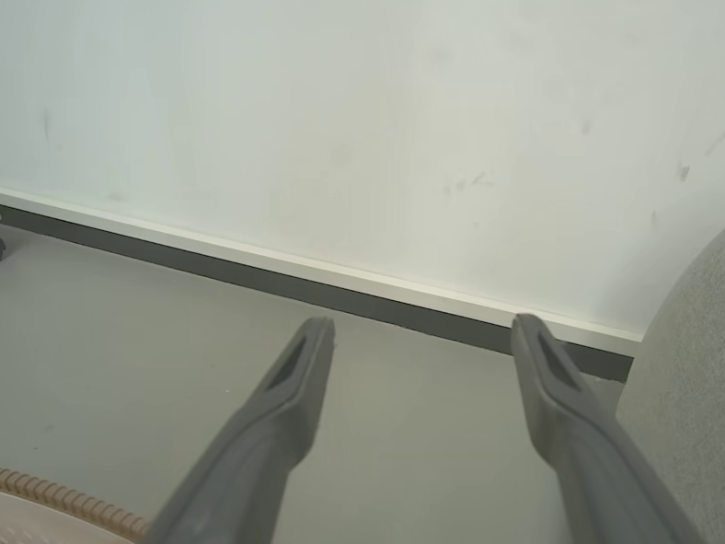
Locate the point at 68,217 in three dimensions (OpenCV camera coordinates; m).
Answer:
(-0.435, -0.078, 0.735)

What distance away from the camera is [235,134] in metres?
0.55

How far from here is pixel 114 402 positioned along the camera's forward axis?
0.50m

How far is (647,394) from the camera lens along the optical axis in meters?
0.26

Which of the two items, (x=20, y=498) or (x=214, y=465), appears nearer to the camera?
(x=214, y=465)

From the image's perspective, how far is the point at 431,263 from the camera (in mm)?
510

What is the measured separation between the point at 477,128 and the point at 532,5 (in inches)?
4.15

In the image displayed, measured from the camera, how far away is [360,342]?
1.844 ft

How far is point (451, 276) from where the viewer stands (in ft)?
1.67

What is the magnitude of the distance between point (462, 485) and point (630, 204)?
308 millimetres

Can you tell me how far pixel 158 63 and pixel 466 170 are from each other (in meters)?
0.36

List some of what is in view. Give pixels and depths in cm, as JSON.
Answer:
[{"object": "scuffed white wall", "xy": [401, 89], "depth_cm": 43.4}]

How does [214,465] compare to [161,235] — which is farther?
[161,235]

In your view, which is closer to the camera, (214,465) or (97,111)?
(214,465)

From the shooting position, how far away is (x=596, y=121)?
1.208 ft

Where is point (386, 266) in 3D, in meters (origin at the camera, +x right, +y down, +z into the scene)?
(0.029, -0.007, 0.542)

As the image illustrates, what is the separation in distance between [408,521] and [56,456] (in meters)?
0.34

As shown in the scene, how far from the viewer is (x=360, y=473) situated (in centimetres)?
41.1
